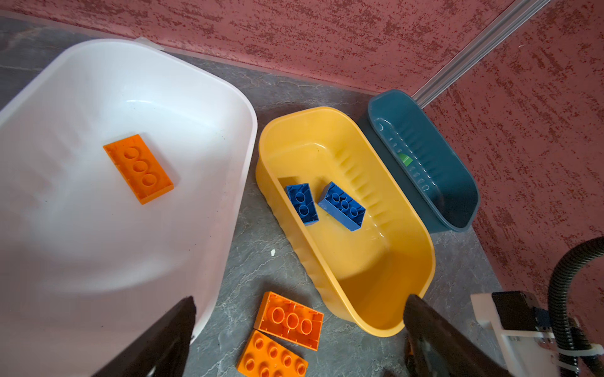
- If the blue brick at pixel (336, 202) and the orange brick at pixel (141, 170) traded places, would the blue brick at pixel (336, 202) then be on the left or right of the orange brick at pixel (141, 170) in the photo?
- left
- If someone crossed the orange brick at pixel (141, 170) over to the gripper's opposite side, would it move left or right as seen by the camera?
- right
